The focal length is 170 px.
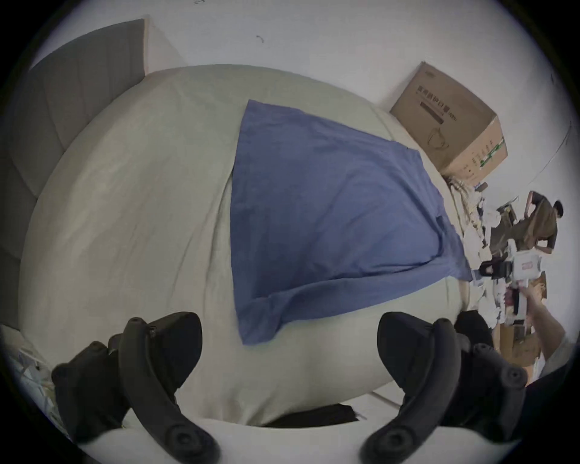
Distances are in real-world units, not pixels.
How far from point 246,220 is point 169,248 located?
0.100 metres

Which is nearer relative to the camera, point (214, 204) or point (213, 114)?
point (214, 204)

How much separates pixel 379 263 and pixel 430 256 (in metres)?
0.176

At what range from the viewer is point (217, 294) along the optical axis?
16.3 centimetres

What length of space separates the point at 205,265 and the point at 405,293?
300 millimetres

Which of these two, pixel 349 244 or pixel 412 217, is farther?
pixel 412 217

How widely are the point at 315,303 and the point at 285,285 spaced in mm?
41

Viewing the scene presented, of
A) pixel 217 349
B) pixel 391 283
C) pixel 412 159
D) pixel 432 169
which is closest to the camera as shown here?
pixel 217 349

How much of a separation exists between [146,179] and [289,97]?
0.461m

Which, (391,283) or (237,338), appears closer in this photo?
(237,338)

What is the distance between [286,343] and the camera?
0.161 meters

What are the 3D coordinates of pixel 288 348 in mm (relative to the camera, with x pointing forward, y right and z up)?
(159, -2, -125)

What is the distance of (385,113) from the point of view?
76.1 centimetres

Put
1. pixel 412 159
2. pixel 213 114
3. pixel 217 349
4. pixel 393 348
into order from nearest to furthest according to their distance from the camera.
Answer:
1. pixel 393 348
2. pixel 217 349
3. pixel 213 114
4. pixel 412 159

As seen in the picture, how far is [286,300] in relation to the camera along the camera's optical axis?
17.6 cm

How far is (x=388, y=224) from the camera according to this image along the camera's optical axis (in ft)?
0.934

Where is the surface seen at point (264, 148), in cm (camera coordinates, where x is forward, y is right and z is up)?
(27.2, -4.5, 14.5)

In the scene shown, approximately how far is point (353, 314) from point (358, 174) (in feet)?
0.874

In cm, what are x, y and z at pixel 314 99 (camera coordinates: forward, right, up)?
(47.0, 8.4, 45.6)

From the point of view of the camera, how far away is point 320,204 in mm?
253

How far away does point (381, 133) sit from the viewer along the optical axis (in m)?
0.512

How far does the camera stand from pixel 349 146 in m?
0.366

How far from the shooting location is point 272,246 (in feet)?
0.662
